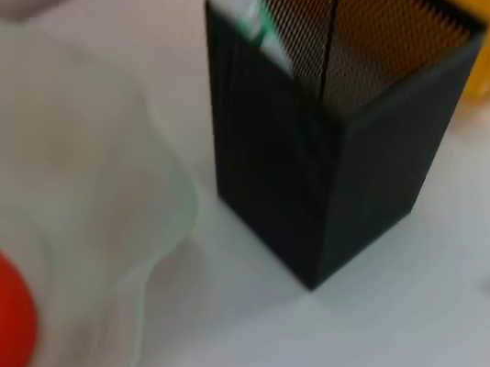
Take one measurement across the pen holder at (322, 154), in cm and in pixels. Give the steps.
Physical size ≈ 9.7 cm
Edges: (214, 139), (441, 139)
Size in the image = 441 − 214 = 227 px
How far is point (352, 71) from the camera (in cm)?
26.0
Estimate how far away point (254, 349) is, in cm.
23.9
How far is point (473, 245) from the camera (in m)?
0.27
